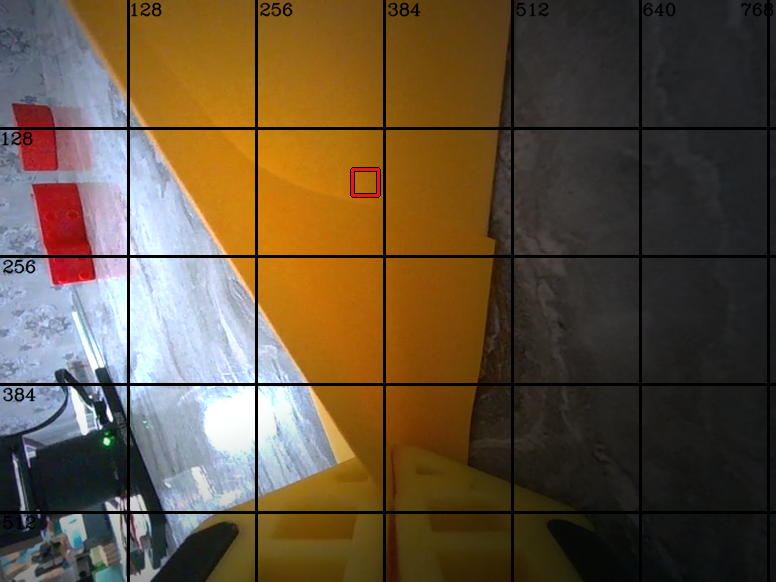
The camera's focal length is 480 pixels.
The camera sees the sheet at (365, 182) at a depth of 8 cm.
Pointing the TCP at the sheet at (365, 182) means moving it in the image up.
